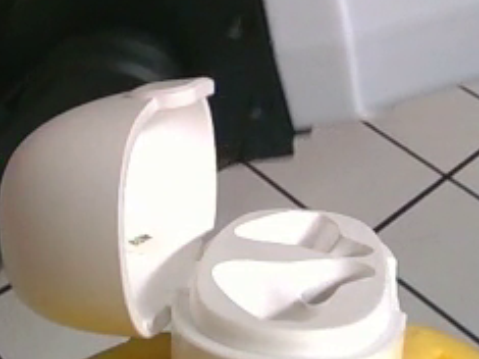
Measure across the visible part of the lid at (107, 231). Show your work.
True span ≈ 2.1 cm
Opposite edges: (107, 98), (107, 333)
Apparent span = 333 − 98 = 235 px
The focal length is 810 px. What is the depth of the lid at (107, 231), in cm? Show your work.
Distance = focal length × true span ÷ apparent span = 810 × 2.1 ÷ 235 = 7.2 cm
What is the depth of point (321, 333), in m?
0.065
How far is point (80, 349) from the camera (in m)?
0.404
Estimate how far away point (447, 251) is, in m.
0.488
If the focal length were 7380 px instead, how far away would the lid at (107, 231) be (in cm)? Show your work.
Distance = focal length × true span ÷ apparent span = 7380 × 2.1 ÷ 235 = 65.9 cm
